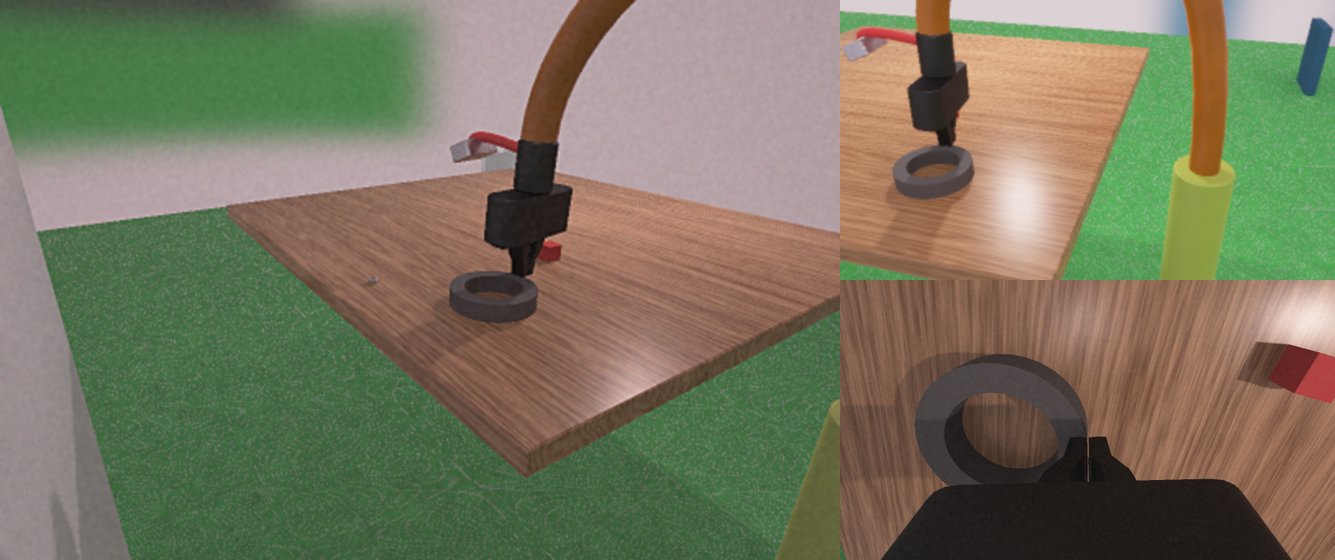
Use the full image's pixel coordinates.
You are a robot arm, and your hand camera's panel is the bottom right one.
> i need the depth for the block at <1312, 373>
approximately 5.5 in
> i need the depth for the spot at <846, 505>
approximately 9.4 in
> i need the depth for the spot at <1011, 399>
approximately 7.2 in
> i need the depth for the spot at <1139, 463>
approximately 8.1 in
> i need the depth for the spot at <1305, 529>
approximately 9.1 in
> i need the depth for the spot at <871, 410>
approximately 7.6 in
